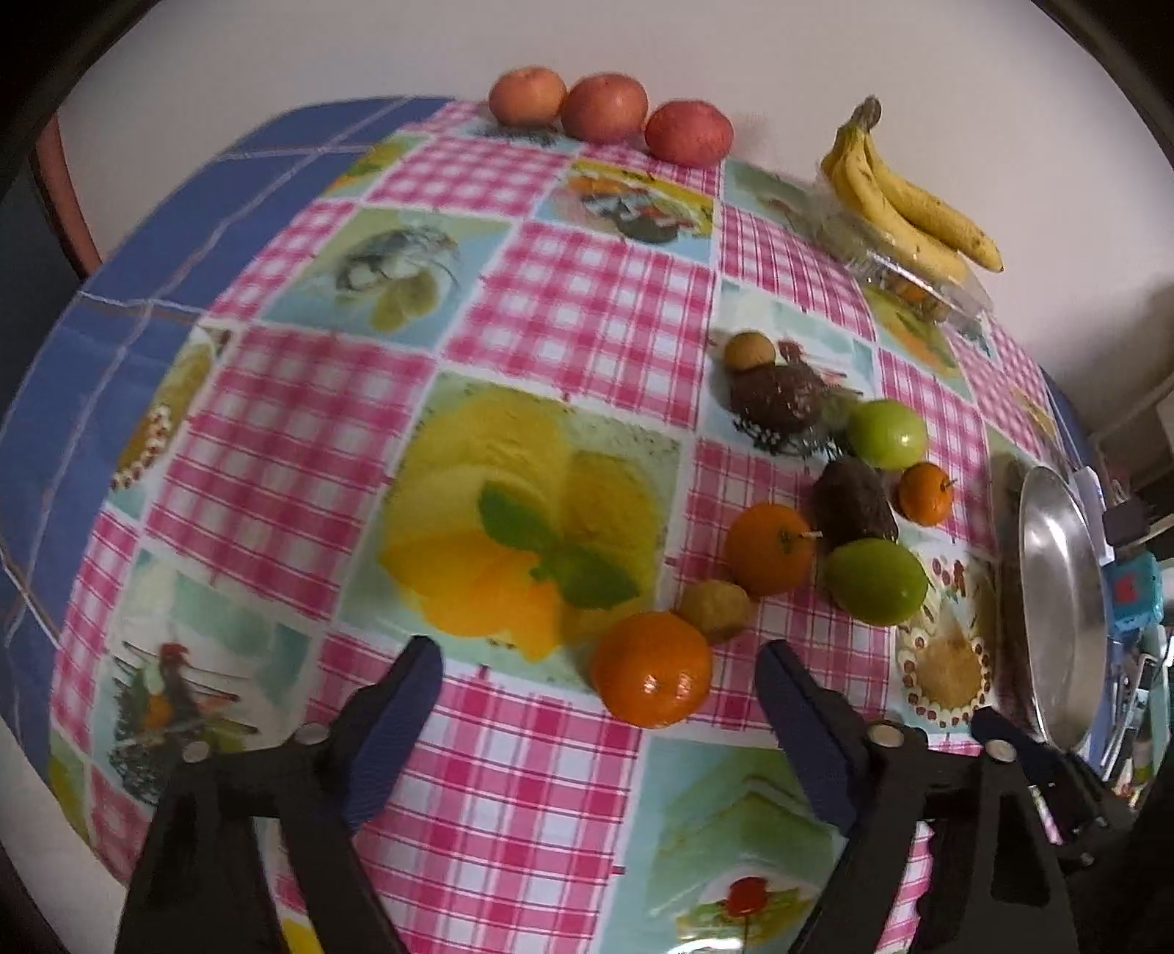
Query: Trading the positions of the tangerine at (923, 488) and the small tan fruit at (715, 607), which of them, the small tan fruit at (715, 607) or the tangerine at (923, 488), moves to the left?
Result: The tangerine
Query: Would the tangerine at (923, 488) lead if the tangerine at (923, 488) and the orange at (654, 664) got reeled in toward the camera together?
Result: No
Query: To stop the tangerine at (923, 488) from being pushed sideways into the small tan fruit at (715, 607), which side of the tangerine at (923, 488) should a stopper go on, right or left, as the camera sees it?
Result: Left
